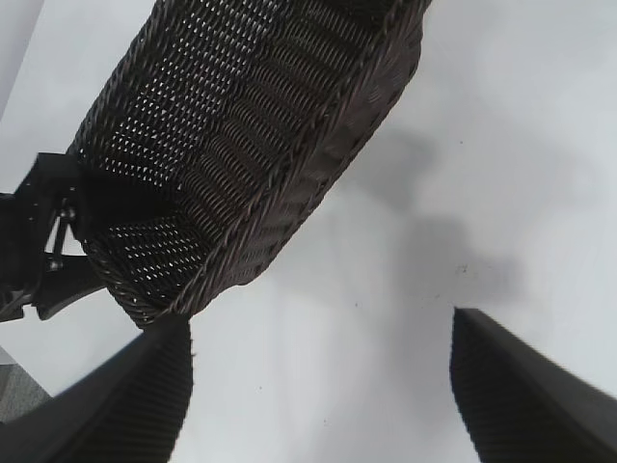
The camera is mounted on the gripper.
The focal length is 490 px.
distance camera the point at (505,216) Its depth is about 311 mm.
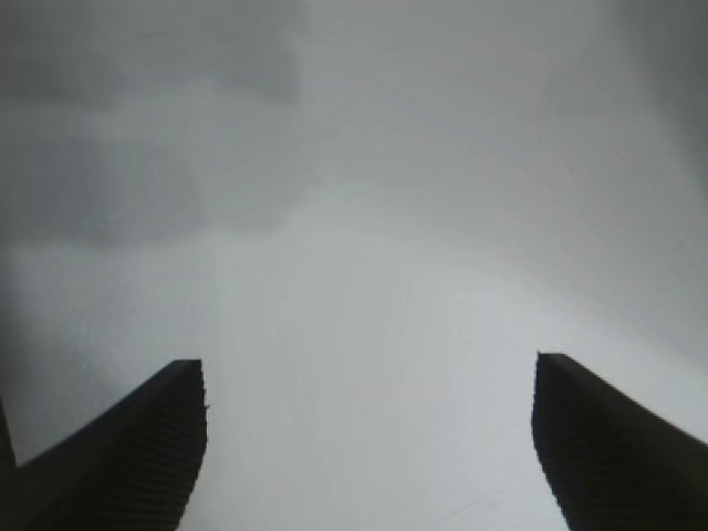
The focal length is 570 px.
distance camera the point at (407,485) Its depth is about 317 mm.
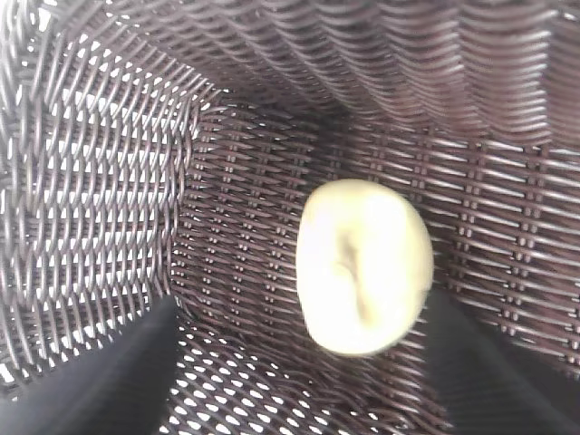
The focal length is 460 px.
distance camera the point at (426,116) Its depth is about 188 mm.
